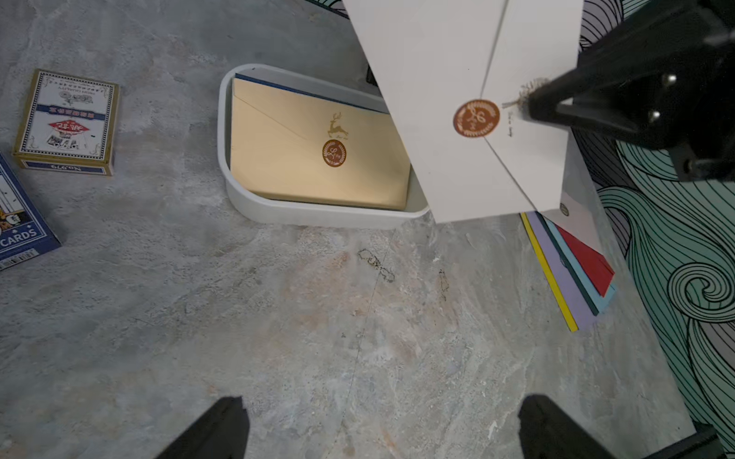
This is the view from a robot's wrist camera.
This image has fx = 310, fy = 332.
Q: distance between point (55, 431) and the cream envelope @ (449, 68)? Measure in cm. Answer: Roughly 35.2 centimeters.
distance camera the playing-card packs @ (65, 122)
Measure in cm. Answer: About 29.1 centimeters.
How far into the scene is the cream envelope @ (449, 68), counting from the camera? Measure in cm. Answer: I'd estimate 19.0 centimeters.
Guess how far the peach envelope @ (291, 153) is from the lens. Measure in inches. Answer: Estimated at 13.6 inches.
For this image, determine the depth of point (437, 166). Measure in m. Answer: Around 0.246 meters.
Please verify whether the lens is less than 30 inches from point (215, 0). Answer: yes
